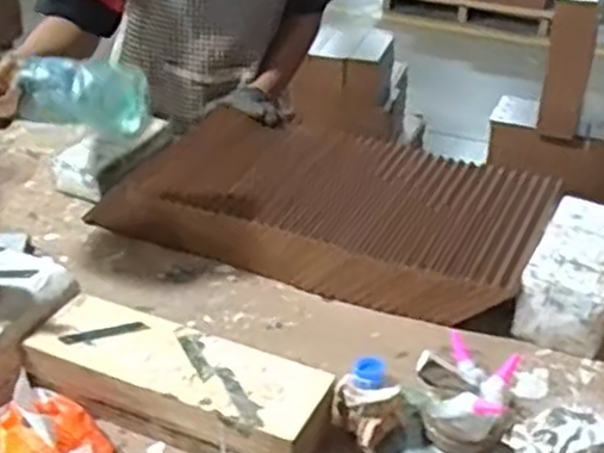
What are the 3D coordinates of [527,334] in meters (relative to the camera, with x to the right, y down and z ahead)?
(0.281, 0.135, 1.013)

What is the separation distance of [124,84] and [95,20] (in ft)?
1.170

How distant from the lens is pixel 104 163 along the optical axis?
1307mm

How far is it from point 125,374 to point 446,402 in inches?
13.55

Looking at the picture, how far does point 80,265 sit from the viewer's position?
3.903 ft

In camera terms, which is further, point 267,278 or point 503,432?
point 267,278

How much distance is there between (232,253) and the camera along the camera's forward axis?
1157 mm

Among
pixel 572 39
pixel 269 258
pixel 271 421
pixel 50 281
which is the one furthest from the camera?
pixel 572 39

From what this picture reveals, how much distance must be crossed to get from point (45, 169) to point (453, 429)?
2.649 ft

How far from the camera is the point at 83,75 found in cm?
100.4

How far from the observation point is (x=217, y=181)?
1211 mm

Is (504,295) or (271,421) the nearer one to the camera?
(271,421)

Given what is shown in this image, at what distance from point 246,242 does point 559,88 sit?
1.577m

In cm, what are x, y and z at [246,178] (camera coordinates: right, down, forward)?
(-8.1, -7.0, 119.2)

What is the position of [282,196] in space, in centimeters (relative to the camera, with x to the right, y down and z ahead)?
(-2.7, -4.3, 115.6)

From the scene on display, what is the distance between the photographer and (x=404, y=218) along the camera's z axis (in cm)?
113.5

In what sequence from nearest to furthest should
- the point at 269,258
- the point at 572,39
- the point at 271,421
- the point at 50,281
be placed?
the point at 271,421 < the point at 50,281 < the point at 269,258 < the point at 572,39

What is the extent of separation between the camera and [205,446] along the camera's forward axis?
2.853 ft

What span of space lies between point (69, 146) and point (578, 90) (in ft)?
5.477

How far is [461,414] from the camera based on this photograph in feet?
2.786

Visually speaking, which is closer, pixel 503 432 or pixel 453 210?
pixel 503 432

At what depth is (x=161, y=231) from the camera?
1.204 metres

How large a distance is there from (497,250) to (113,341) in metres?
0.501
